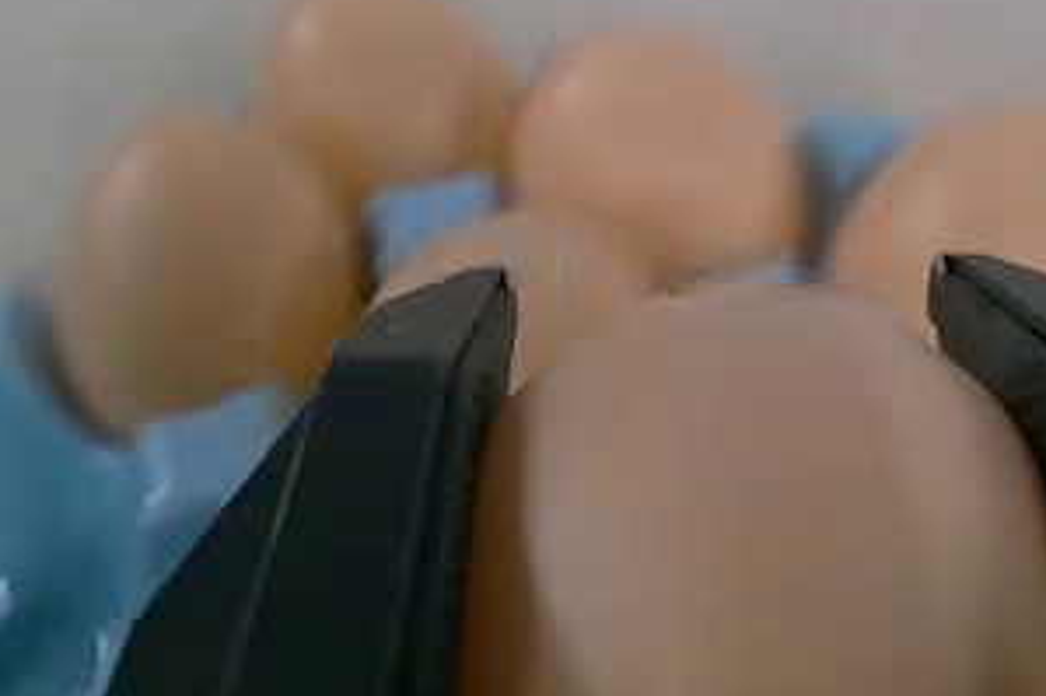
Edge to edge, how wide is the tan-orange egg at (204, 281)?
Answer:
Roughly 4.2 cm
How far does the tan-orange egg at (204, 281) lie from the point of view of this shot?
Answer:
Roughly 18.7 cm
